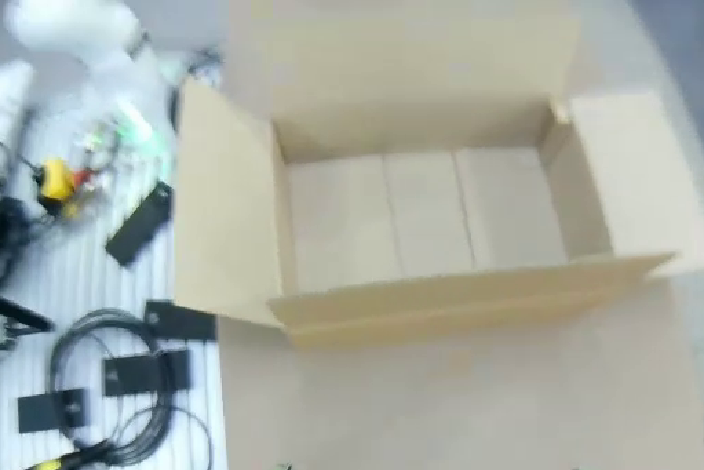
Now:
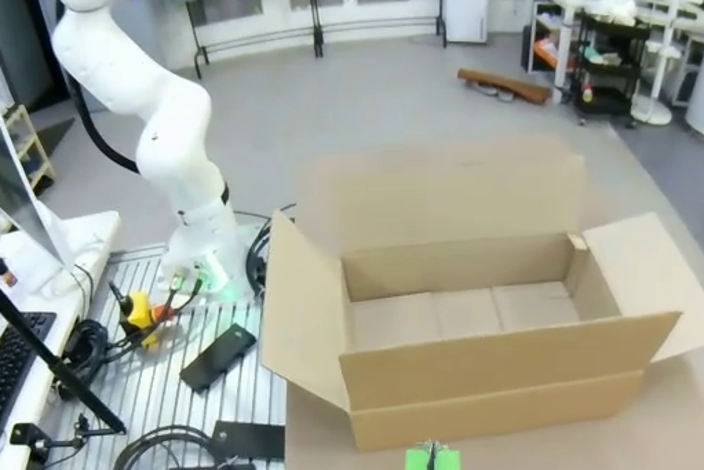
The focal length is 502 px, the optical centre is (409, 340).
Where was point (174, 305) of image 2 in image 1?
[94, 166]
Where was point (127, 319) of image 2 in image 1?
[44, 193]
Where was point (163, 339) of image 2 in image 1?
[85, 207]
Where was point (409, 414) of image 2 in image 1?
[353, 328]
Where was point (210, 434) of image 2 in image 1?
[141, 317]
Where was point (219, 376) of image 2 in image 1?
[146, 245]
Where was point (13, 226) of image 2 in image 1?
out of view
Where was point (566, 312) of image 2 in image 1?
[539, 188]
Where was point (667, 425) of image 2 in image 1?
[635, 331]
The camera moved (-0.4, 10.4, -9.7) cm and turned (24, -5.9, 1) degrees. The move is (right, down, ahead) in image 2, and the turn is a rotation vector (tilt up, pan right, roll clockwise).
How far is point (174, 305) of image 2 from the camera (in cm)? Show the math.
Match in image 1: (94, 166)
Lens distortion: too large to triangulate
Depth: about 93.4 cm
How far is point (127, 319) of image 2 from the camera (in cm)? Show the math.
Match in image 1: (44, 193)
Lens distortion: too large to triangulate
Depth: about 84.7 cm
